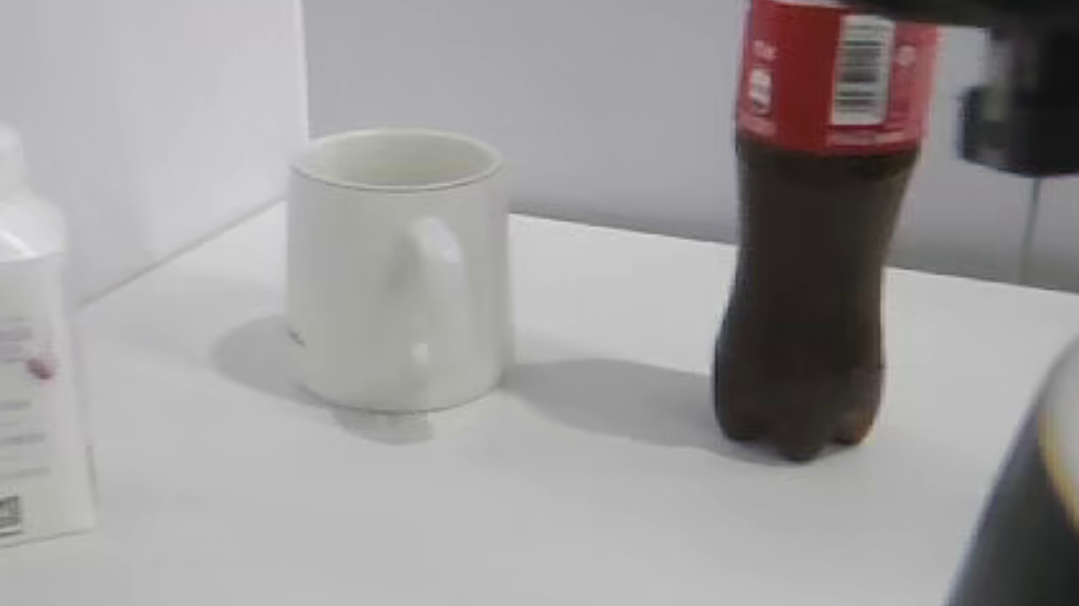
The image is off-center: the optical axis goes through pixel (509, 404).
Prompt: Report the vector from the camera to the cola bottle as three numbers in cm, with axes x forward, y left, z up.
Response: [42.6, -10.4, 5.3]

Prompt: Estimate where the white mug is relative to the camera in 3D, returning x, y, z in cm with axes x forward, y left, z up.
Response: [44.9, 3.9, 4.8]

